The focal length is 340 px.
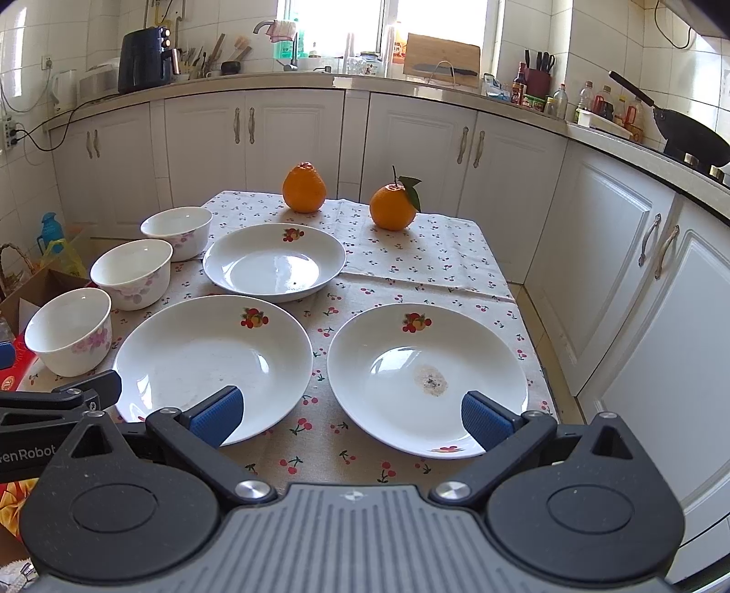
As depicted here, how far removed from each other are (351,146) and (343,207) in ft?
1.981

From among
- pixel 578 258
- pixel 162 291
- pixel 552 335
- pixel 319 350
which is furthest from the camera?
pixel 552 335

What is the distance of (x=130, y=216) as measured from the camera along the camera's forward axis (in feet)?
4.422

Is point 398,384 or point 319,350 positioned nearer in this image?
point 398,384

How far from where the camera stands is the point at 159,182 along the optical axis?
1.237m

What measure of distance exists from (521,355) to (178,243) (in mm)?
446

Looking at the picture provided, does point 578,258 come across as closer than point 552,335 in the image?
Yes

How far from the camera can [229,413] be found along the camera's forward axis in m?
0.112

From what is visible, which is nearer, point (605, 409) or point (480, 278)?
point (480, 278)

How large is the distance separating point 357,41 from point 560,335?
154.9 centimetres

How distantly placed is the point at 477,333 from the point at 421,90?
0.958 m

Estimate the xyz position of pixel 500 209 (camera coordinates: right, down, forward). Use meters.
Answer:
(0.563, -0.396, 1.172)

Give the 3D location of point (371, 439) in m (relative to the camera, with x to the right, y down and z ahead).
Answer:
(0.014, 0.100, 0.256)

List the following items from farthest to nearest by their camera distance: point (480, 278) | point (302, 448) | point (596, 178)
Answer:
point (596, 178) > point (480, 278) > point (302, 448)

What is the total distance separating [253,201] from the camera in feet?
2.093

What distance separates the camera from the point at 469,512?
0.050m

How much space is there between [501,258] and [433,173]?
18.12 inches

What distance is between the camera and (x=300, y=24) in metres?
1.222

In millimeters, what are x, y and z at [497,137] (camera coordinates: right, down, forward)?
(510, -618, 1008)

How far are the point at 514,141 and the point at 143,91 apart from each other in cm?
145.4

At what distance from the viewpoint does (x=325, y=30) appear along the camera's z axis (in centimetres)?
123.9

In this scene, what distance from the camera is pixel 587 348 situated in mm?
832

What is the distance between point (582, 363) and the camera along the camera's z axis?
2.783ft
